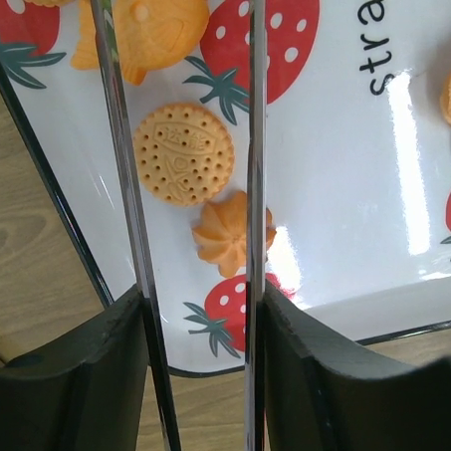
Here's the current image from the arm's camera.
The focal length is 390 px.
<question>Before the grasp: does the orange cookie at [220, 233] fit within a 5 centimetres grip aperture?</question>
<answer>Yes.</answer>
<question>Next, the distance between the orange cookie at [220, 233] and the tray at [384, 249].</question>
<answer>Straight line: 8.7 centimetres.</answer>
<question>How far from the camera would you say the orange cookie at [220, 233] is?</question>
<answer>The orange cookie at [220, 233] sits about 19.5 centimetres away.</answer>
